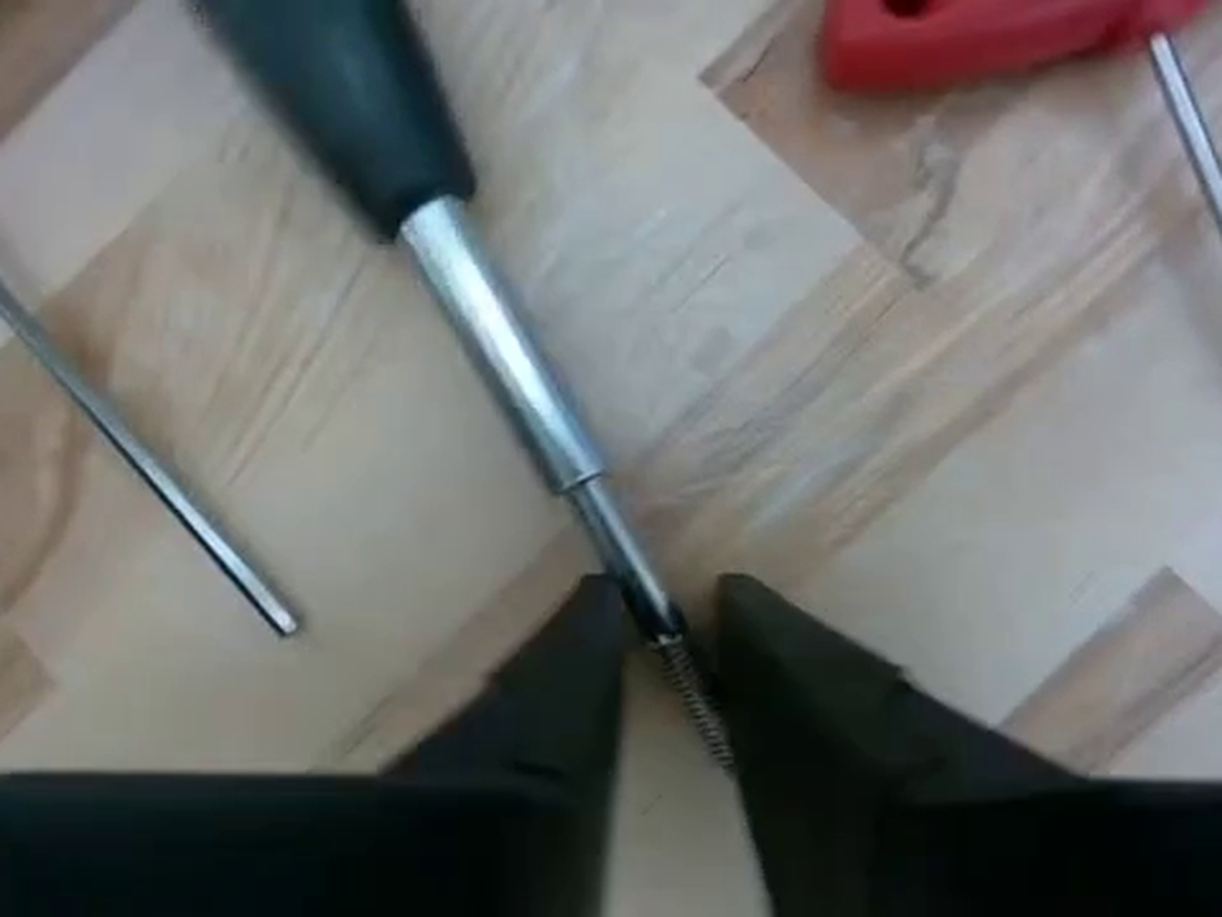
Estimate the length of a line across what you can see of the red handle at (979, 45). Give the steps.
True size ≈ 3.6 cm
Opposite edges: (821, 45), (1131, 45)
Size in the image = 1131 − 821 = 310 px
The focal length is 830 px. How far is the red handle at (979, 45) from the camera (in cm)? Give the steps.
Distance = focal length × true size ÷ size in the image = 830 × 3.6 ÷ 310 = 9.6 cm
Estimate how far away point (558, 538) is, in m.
0.105
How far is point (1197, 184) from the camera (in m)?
0.094
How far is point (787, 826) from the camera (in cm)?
7.3
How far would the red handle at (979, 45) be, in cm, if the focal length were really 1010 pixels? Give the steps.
Distance = focal length × true size ÷ size in the image = 1010 × 3.6 ÷ 310 = 11.7 cm
